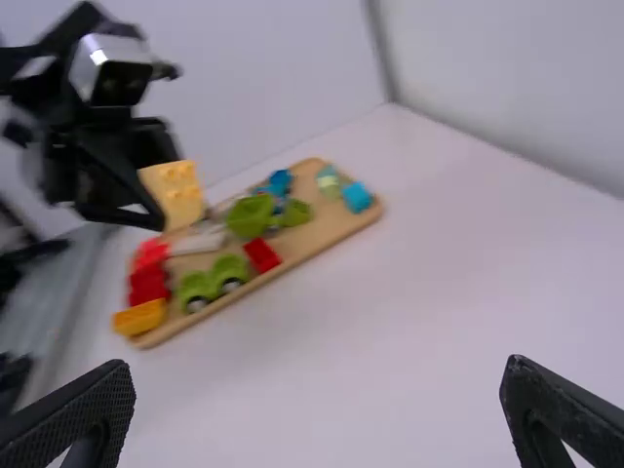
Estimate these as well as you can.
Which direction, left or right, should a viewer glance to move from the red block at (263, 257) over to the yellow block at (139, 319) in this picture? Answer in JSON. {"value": "left"}
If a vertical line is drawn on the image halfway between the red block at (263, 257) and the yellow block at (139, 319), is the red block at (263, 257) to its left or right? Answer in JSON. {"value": "right"}
